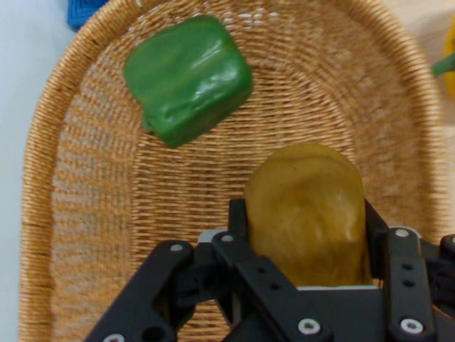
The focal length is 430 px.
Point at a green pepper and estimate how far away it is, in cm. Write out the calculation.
Position in the image: (188, 78)
Edges: (142, 106), (237, 49)
Size in the image = √((237 − 142)² + (106 − 49)²) = 111 px
Real size ≈ 7.1 cm
Distance from the camera = focal length × real size ÷ size in the image = 430 × 7.1 ÷ 111 = 27.5 cm
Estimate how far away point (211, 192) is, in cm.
32.3
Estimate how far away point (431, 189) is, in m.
0.226
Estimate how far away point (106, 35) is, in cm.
29.6
